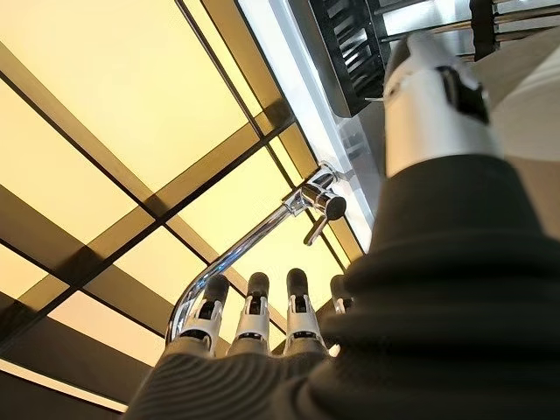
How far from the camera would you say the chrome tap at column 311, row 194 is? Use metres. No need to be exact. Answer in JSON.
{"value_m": 0.42}
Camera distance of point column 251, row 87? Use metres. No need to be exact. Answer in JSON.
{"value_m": 0.42}
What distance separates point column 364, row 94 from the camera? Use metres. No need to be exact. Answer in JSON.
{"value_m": 0.34}
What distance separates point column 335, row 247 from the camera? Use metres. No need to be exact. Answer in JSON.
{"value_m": 0.68}
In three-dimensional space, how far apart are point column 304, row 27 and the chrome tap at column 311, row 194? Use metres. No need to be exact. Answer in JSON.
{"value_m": 0.22}
